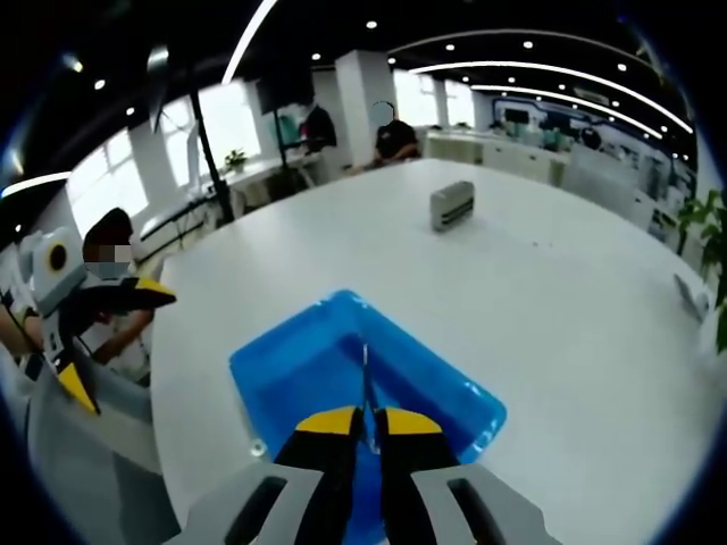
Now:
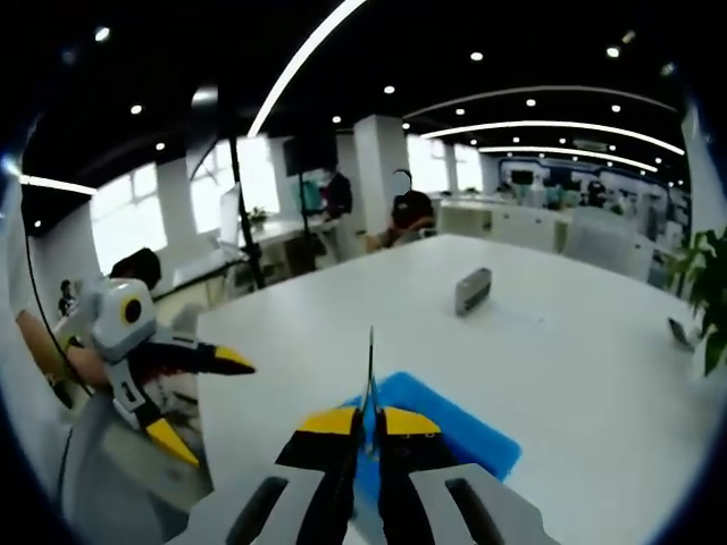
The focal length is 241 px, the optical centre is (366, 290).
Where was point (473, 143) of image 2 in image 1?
[465, 80]
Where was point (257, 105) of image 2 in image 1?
[227, 52]
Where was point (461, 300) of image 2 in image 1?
[438, 213]
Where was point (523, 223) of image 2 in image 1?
[516, 157]
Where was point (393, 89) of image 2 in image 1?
[376, 24]
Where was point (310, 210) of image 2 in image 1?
[287, 145]
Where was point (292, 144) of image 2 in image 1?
[263, 83]
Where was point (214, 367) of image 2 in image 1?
[134, 299]
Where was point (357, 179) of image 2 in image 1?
[340, 115]
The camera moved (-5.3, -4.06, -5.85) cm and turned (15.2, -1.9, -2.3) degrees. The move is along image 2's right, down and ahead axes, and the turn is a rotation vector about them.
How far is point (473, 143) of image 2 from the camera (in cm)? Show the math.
Same point in image 1: (465, 80)
Lens distortion: too large to triangulate
Depth by eye ≈ 494.4 cm
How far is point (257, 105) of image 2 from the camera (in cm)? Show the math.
Same point in image 1: (227, 52)
Lens distortion: too large to triangulate
Depth by eye ≈ 231.5 cm
